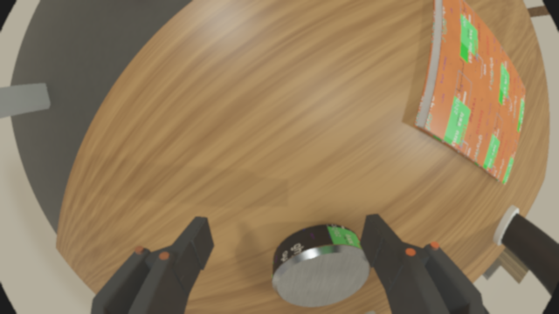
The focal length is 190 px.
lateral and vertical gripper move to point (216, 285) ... left 0.078 m; down 0.121 m
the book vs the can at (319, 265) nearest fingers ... the can
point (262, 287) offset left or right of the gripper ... left 0.024 m
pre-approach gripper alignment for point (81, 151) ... left 0.229 m; up 0.039 m
